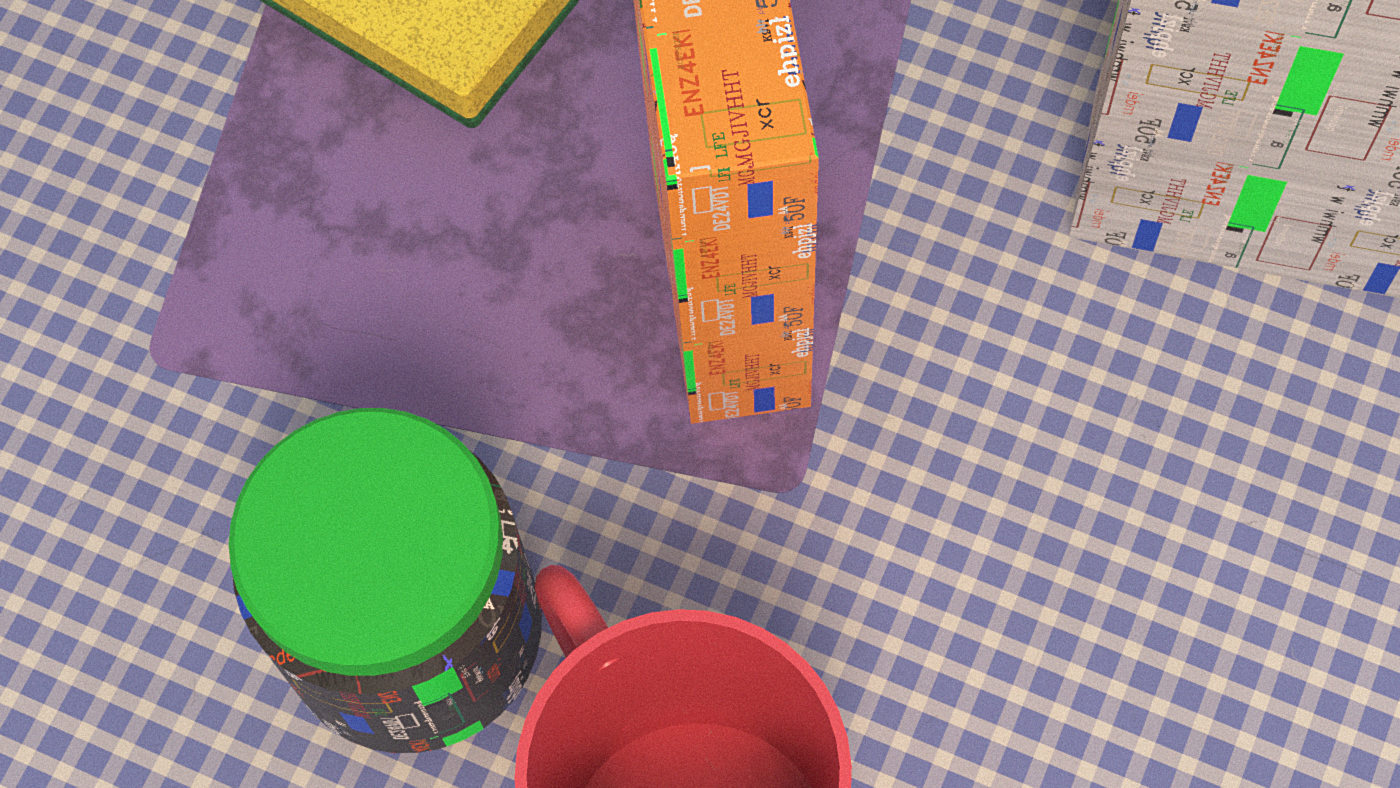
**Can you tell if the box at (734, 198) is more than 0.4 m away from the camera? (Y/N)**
Y.

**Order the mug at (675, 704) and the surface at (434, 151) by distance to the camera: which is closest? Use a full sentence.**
Of the two, the mug at (675, 704) and the surface at (434, 151), the one nearest the camera is the mug at (675, 704).

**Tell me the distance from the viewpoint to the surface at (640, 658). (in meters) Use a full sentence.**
The surface at (640, 658) has a depth from the camera of 0.614 m.

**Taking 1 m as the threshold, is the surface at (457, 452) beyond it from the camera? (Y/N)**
N.

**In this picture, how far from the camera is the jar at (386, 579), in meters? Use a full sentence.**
The estimated depth of the jar at (386, 579) from the camera is 0.613 m.

